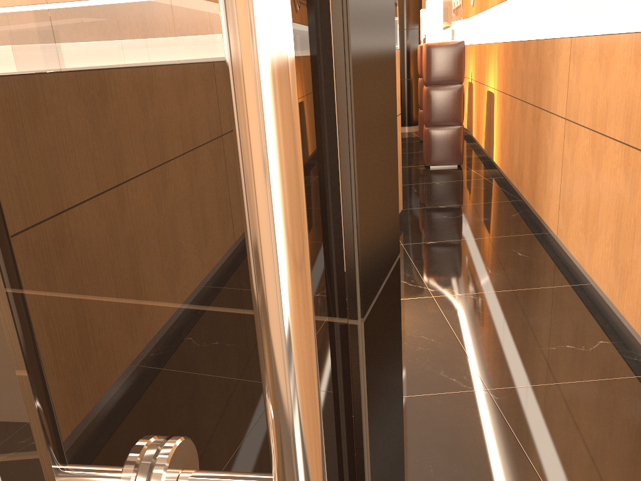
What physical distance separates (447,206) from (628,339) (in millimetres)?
2658

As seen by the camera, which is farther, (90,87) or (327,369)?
(327,369)

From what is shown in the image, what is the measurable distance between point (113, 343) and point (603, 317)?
3244 mm

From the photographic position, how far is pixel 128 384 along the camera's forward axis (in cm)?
23

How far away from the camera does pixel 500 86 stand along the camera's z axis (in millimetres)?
6138

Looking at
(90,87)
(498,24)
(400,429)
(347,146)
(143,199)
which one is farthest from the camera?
(498,24)

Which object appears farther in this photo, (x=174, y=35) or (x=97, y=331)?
(x=174, y=35)

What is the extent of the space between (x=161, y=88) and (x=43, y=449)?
0.17m

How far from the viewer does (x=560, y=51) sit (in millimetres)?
3798

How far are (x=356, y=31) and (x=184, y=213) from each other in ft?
2.57

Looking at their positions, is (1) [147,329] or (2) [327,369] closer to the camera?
(1) [147,329]

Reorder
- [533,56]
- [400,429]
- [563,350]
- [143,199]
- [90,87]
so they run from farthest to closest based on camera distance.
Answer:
[533,56]
[563,350]
[400,429]
[143,199]
[90,87]

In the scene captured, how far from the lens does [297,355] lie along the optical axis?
22 cm

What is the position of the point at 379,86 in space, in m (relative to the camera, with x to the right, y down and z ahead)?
(0.12, -0.32, 1.16)

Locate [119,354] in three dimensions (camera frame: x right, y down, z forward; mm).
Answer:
(-81, 46, 223)

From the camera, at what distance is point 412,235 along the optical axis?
4546 mm

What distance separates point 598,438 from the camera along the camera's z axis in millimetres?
2103

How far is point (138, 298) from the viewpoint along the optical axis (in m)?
0.24

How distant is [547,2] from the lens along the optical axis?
4135 millimetres

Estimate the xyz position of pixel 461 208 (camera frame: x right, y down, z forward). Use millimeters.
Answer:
(1313, -295, 5187)

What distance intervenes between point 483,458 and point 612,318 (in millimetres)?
1406

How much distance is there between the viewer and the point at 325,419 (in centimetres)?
78

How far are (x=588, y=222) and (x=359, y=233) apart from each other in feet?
8.83
